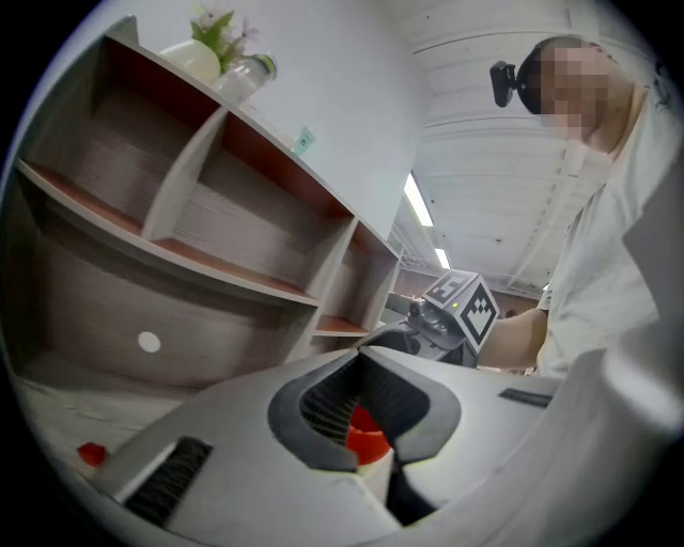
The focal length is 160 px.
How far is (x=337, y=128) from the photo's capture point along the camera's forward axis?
1.334 ft

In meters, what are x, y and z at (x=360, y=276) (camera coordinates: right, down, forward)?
(0.042, 0.021, 0.581)

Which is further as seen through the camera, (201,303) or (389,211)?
(389,211)

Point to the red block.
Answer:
[92, 452]

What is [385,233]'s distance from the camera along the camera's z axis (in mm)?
688

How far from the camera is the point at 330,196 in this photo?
0.30m

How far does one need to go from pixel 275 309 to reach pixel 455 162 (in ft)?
7.84

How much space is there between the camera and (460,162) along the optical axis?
1.52 meters

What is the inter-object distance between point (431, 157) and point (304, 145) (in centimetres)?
211.7

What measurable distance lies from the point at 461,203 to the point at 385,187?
2.30m

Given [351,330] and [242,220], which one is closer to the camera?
[242,220]

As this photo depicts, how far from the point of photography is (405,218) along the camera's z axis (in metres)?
3.10

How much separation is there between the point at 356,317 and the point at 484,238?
336.1 centimetres

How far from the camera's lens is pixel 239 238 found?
300 mm

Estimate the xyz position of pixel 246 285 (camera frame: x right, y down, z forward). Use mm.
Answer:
(-150, 23, 211)

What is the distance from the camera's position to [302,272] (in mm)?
392

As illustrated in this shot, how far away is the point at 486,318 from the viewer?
0.475 ft

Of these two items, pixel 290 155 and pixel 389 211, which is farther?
pixel 389 211
